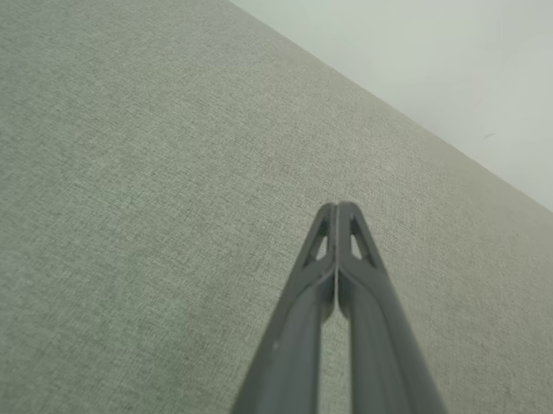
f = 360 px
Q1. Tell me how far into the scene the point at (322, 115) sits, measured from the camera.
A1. 31.7 centimeters

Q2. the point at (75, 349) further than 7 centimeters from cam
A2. yep

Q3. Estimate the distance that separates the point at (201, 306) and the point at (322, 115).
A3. 20.9 centimeters

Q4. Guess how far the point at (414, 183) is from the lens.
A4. 30.6 centimeters

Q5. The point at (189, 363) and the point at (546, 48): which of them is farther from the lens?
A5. the point at (546, 48)

